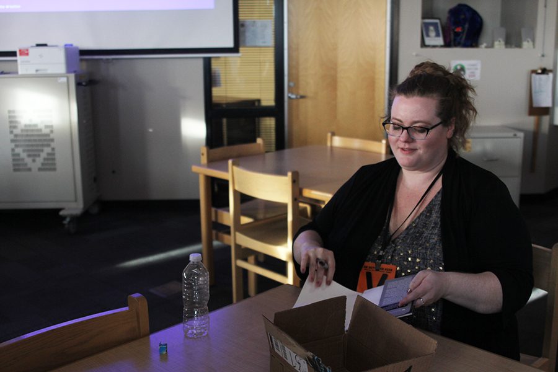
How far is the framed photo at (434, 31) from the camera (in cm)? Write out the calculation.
Edges: (432, 18), (432, 46)
True span ≈ 24.5 cm
Apparent span = 46 - 18 = 28 px
Focal length ≈ 610 px
Distance from the camera = focal length * true span / apparent span = 610 * 24.5 / 28 = 533.8 cm
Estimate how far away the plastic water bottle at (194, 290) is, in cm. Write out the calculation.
Edges: (195, 253), (195, 338)
True span ≈ 23.0 cm
Apparent span = 338 - 253 = 85 px
Distance from the camera = focal length * true span / apparent span = 610 * 23.0 / 85 = 165.1 cm
